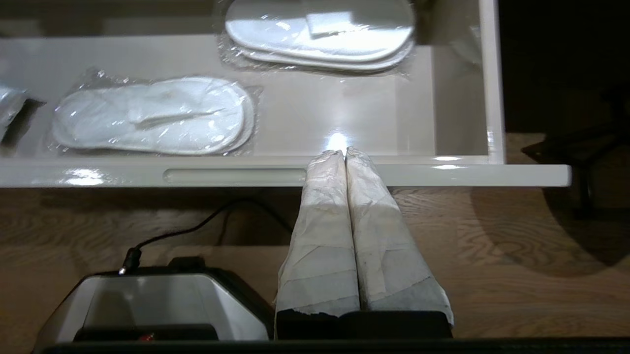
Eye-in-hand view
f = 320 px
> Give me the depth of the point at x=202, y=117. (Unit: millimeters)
431 millimeters or so.
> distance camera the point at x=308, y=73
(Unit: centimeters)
It's 46.9 centimeters away.
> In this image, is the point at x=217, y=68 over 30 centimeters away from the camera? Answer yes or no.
yes
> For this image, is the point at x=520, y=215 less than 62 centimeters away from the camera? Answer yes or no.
no
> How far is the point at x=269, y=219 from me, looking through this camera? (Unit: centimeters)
Around 85.2 centimeters.
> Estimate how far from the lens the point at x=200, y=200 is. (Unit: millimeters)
I'd say 859 millimeters.
